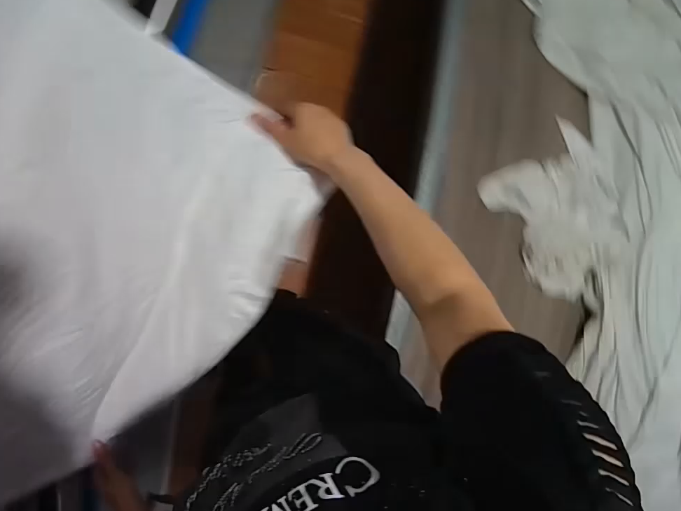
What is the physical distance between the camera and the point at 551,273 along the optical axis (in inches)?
35.81

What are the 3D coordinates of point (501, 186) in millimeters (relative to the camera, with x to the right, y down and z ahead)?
(351, -155, 891)

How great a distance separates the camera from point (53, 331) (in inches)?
14.02

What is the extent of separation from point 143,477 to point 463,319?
1.669 ft

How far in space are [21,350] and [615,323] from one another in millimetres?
1165

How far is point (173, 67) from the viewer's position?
0.423 m

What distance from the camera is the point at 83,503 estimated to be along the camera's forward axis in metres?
0.507

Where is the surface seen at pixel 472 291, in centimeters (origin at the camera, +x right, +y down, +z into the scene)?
(11.7, 3.1, 37.0)

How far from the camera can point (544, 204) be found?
907 millimetres

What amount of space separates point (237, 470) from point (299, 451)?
7.6 cm

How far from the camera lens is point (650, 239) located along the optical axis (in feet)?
2.972

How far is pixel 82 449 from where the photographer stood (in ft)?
1.448

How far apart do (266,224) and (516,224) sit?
2.048 feet

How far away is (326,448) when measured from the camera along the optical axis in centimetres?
26.9

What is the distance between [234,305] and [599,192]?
0.924 meters

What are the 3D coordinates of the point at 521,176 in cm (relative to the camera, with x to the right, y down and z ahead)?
(40.5, -18.0, 89.6)

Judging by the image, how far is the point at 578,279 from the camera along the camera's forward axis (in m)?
0.946
